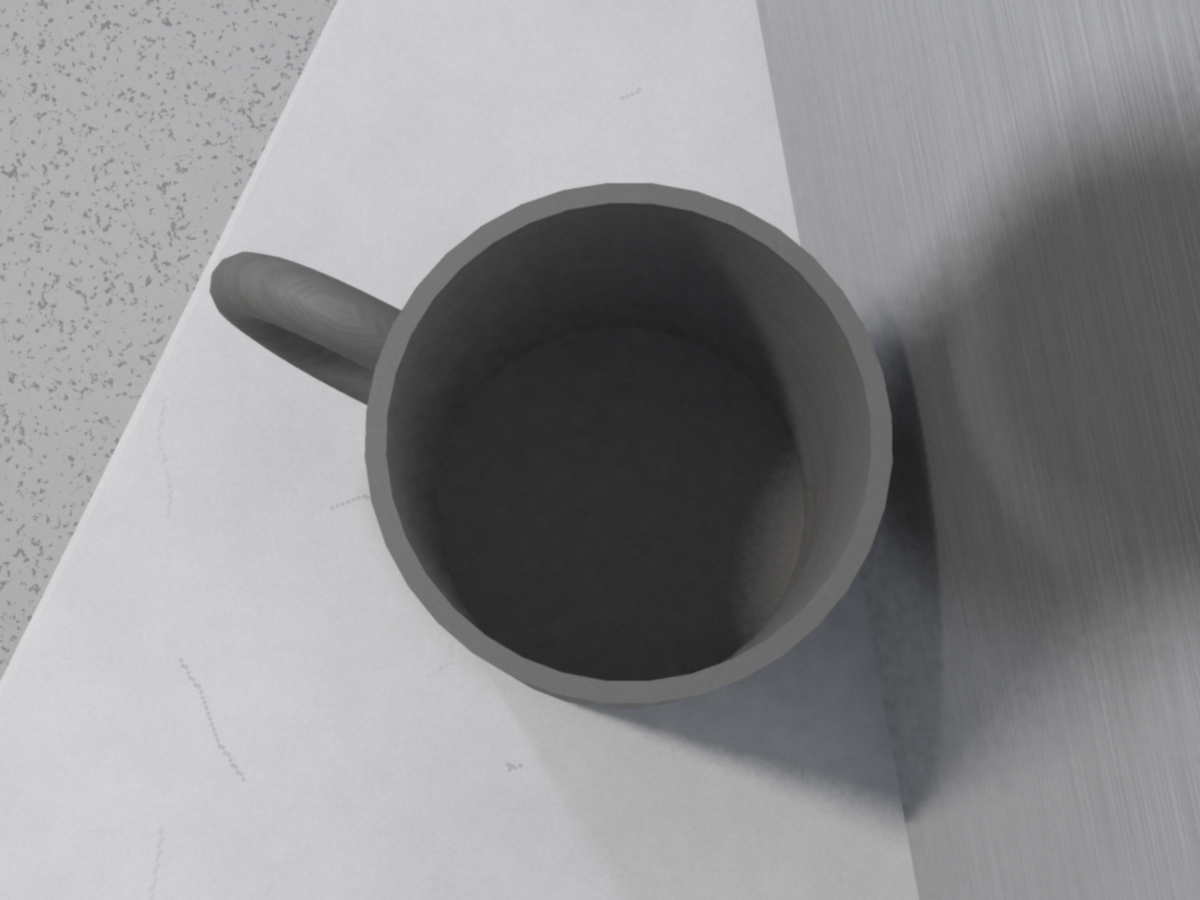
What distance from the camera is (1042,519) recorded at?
19.7 cm

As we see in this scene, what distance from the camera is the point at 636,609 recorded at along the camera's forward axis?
12.71 inches

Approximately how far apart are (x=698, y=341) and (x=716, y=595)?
0.047 meters

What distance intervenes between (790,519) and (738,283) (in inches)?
2.50

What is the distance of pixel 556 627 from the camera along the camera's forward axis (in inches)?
12.69

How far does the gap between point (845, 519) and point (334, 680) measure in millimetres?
111

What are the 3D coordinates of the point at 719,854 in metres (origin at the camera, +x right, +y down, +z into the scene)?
(0.022, 0.073, 0.320)

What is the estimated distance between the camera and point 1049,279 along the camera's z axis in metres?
0.181

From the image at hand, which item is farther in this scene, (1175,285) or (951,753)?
(951,753)

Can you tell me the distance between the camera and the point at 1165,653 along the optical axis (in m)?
0.163

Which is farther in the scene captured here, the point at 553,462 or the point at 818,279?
the point at 553,462

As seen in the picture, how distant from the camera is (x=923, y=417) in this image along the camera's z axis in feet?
0.825

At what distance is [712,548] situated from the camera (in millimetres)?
325

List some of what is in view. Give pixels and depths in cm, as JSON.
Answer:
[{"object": "mug", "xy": [605, 435], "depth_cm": 32.8}]

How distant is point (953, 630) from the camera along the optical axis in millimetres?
254

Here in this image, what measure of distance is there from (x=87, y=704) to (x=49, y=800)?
0.018 meters

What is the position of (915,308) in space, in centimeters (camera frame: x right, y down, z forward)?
(4.4, -2.0, 24.5)

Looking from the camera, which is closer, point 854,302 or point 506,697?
point 854,302
